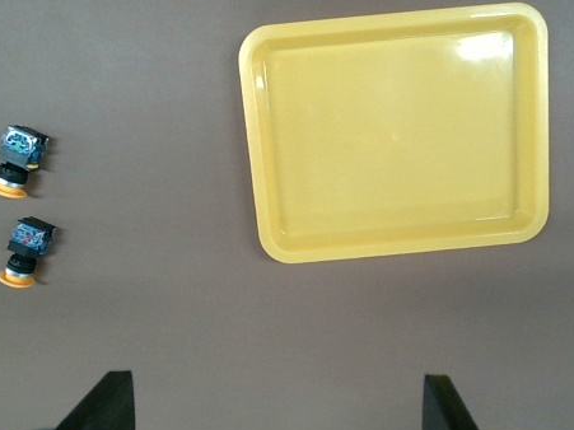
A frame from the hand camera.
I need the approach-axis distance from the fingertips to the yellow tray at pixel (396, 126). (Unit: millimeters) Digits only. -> 418
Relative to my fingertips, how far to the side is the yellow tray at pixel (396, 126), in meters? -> 0.107 right
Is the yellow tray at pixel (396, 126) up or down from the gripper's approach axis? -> up
